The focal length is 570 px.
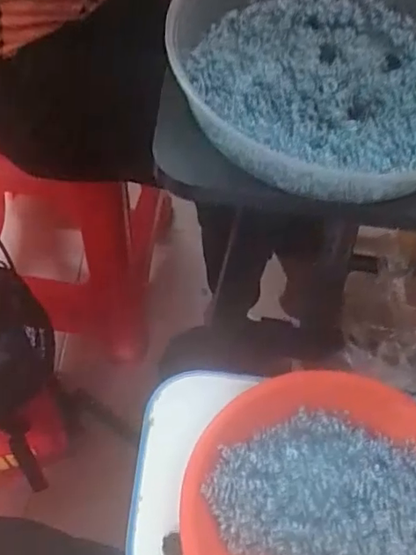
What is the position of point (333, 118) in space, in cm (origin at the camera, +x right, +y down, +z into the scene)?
(8.3, -10.4, 39.9)

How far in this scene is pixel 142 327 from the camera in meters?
1.043

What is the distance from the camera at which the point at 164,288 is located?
1290 millimetres

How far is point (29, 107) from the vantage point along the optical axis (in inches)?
25.78

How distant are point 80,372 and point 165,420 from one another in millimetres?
716

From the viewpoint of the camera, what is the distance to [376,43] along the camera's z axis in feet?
1.521

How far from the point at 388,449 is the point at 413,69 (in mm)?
277

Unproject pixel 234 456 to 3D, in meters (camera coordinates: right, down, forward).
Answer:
(0.017, 0.115, 0.353)

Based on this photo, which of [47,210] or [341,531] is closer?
[341,531]

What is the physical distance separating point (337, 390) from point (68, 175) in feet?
1.509

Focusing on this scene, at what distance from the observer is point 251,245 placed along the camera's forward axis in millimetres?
916

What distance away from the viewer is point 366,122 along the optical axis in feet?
1.329

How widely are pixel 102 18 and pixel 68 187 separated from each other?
0.595 metres

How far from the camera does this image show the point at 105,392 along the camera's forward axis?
108.3 cm

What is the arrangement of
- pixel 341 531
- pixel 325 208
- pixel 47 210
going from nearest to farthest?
pixel 341 531
pixel 325 208
pixel 47 210

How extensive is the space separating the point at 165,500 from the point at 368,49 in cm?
35.9

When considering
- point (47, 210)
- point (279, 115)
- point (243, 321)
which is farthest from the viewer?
point (47, 210)

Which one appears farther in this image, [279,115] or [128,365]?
[128,365]

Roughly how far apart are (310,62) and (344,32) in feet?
0.215

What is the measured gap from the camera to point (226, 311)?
100.4 centimetres

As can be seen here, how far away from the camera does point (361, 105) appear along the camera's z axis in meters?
0.418

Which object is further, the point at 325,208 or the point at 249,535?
the point at 325,208

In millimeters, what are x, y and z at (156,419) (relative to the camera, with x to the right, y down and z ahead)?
(-36, 100, 387)
